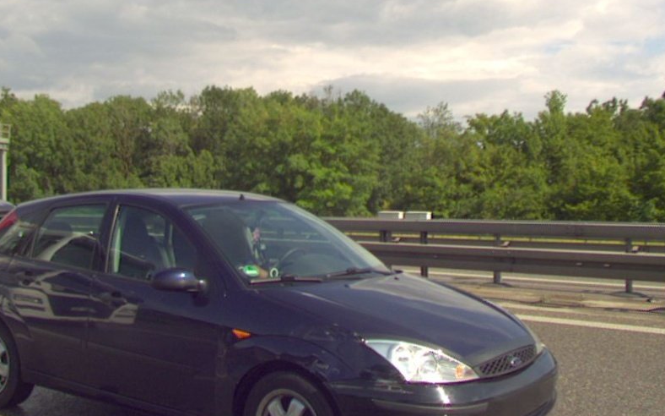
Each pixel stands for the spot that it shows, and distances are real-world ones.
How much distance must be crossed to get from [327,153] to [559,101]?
21250mm

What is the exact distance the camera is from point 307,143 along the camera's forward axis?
177 feet

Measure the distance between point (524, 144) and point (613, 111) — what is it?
263 inches

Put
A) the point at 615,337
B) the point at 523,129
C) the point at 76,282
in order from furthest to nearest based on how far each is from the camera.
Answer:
the point at 523,129, the point at 615,337, the point at 76,282

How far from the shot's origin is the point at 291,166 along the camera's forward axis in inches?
2047

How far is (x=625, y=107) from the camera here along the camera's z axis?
2503 inches

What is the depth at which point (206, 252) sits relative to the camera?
20.5 feet

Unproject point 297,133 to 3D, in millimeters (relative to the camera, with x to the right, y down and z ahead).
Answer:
(-2389, -4722, 54151)

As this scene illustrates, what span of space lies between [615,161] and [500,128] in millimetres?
14544

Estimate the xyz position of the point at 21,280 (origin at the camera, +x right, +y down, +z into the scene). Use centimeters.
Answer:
(-203, 46, 532)

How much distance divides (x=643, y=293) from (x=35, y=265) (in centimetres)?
921

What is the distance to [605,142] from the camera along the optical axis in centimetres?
5708

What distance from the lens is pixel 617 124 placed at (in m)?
60.0

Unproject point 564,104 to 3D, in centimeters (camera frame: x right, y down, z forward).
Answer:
(1703, -756, 6443)

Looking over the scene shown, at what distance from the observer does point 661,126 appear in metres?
56.7

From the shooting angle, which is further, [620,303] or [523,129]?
[523,129]

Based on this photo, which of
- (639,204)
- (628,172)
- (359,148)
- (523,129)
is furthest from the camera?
(523,129)

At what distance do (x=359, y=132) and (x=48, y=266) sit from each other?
158 feet

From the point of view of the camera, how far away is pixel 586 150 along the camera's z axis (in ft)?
184

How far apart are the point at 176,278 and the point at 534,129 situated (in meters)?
56.6

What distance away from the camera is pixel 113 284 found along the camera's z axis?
4.65m

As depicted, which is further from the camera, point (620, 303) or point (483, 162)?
point (483, 162)
